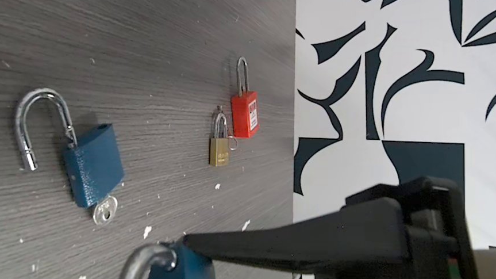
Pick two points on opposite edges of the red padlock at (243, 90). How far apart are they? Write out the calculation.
True span ≈ 9.9 cm
Edges: (241, 57), (246, 137)
Span in pixels = √((246 - 241)² + (137 - 57)²) = 80 px
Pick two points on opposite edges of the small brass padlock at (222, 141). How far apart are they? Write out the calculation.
True span ≈ 5.4 cm
Edges: (221, 166), (224, 113)
Span in pixels = √((224 - 221)² + (166 - 113)²) = 53 px
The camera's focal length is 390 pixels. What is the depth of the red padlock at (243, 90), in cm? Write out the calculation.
Depth = focal length · true span / span in pixels = 390 · 9.9 / 80 = 48.3 cm
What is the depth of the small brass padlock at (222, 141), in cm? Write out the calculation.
Depth = focal length · true span / span in pixels = 390 · 5.4 / 53 = 39.7 cm
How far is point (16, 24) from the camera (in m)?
0.192
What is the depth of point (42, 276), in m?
0.208
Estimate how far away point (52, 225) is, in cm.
21.4
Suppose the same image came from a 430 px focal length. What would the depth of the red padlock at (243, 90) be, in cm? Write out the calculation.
Depth = focal length · true span / span in pixels = 430 · 9.9 / 80 = 53.2 cm
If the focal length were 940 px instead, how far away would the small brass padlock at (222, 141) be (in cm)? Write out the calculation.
Depth = focal length · true span / span in pixels = 940 · 5.4 / 53 = 95.8 cm
